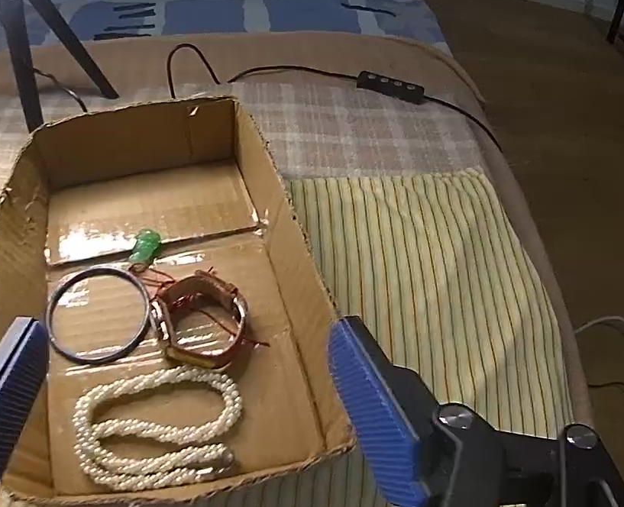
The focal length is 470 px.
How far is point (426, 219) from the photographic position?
35.4 cm

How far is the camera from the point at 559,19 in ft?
4.856

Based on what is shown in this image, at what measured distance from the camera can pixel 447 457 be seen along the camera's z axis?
0.262 feet

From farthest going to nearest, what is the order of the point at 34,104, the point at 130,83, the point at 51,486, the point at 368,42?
the point at 368,42 → the point at 130,83 → the point at 34,104 → the point at 51,486

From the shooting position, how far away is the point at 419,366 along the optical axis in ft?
0.943

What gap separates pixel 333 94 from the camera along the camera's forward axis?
44.7 centimetres

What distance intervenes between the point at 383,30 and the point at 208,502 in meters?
0.568

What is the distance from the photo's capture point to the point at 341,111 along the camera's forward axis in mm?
433

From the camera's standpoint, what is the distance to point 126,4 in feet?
1.903

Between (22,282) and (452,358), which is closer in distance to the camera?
(22,282)

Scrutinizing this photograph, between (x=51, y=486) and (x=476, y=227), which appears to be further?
(x=476, y=227)

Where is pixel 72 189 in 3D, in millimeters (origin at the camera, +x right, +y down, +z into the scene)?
(-186, -49, 333)

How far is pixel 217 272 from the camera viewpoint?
0.309 meters

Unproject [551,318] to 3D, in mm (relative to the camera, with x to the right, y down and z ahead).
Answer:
(177, 50, 311)

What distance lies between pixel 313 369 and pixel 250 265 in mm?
89

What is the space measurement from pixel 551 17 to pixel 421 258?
5.522 ft

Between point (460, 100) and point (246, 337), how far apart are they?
348 mm

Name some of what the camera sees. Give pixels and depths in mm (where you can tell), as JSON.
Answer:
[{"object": "blue bangle", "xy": [97, 316]}, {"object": "white pearl necklace", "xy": [156, 425]}, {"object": "red-strapped watch", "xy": [202, 318], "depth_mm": 288}, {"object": "green pendant", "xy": [147, 246], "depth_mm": 303}]
